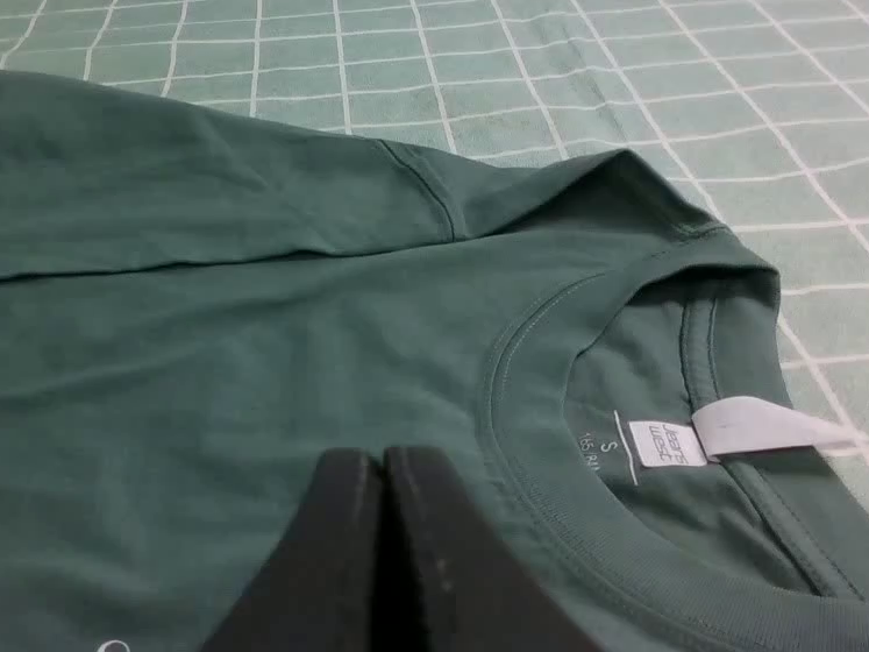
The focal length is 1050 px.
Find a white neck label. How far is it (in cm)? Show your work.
Pixel: (668, 444)
Opposite edges: (634, 444), (699, 444)
Apparent span = 699 − 634 = 65 px
True span ≈ 1.9 cm
Distance = focal length × true span / apparent span = 1050 × 1.9 / 65 = 30.7 cm
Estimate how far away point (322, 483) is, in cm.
10.5
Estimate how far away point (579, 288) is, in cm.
38.8
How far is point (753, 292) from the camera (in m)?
0.377
